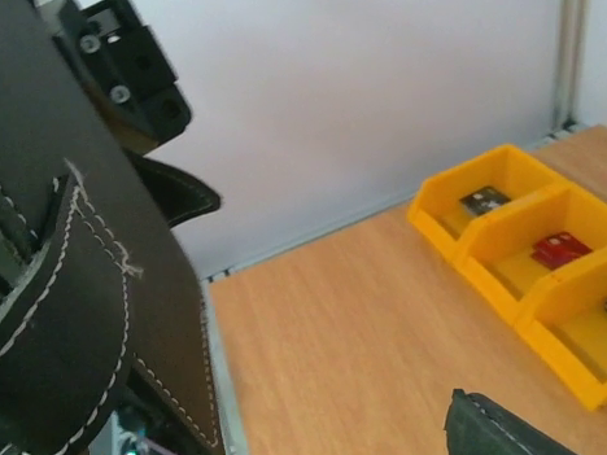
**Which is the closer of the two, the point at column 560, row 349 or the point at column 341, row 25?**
The point at column 560, row 349.

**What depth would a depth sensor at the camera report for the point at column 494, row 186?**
About 79.7 cm.

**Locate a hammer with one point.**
No hammer in view.

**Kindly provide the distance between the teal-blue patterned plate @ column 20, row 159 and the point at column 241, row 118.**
No teal-blue patterned plate visible.

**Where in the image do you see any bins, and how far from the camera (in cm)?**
column 575, row 372, 53.7 cm

